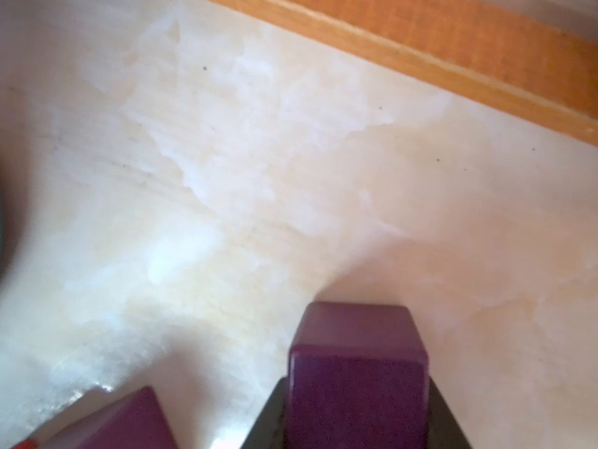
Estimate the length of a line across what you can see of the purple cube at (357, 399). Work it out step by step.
True span: about 3.0 cm
Edge pixels: (287, 396), (427, 403)
Span in pixels = sqrt((427 - 287)^2 + (403 - 396)^2) = 140 px
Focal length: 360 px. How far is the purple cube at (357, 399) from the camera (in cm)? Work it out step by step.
Depth = focal length * true span / span in pixels = 360 * 3.0 / 140 = 7.7 cm
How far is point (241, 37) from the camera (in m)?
0.106
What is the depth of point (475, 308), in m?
0.103
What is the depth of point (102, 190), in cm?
10.5
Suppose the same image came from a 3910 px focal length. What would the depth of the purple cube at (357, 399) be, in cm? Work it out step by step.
Depth = focal length * true span / span in pixels = 3910 * 3.0 / 140 = 83.8 cm
